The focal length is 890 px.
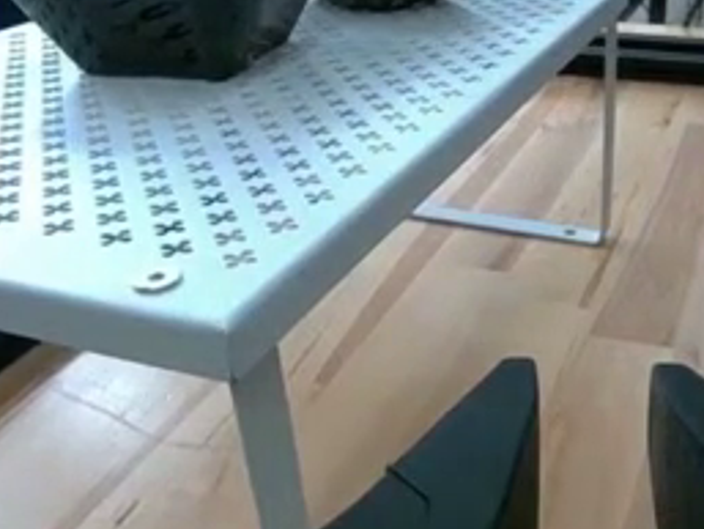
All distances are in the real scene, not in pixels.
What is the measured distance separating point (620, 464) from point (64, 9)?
0.242m

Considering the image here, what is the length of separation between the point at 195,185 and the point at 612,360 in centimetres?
21.6

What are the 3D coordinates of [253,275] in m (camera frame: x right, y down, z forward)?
(-0.019, 0.002, 0.186)

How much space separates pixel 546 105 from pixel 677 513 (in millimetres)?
609

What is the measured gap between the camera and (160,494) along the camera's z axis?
33.8 centimetres

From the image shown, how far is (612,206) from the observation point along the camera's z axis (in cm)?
50.6

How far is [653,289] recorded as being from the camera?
42.0 centimetres

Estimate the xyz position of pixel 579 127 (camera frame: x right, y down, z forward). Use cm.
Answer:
(16.5, -9.9, 62.5)

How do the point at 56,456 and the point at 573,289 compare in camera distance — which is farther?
the point at 573,289

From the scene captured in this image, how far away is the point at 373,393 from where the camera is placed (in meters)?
0.374

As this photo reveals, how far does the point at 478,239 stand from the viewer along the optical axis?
484 millimetres

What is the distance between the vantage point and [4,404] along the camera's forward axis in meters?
0.402

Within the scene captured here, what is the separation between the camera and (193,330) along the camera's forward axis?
17.4 cm

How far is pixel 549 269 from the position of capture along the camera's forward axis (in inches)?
17.63

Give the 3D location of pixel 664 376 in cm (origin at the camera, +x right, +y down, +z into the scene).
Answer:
(3.6, 1.3, 9.8)

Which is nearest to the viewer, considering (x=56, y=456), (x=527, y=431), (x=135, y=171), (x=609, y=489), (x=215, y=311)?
(x=527, y=431)

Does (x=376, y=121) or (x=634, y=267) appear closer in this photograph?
(x=376, y=121)

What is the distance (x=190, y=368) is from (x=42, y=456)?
214 mm

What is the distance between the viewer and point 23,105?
0.301m

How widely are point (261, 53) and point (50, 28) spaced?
0.219ft

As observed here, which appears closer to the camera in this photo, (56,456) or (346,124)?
(346,124)

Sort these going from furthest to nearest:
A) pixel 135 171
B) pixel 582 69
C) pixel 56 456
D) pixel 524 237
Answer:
pixel 582 69 > pixel 524 237 > pixel 56 456 > pixel 135 171

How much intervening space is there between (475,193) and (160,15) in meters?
0.284
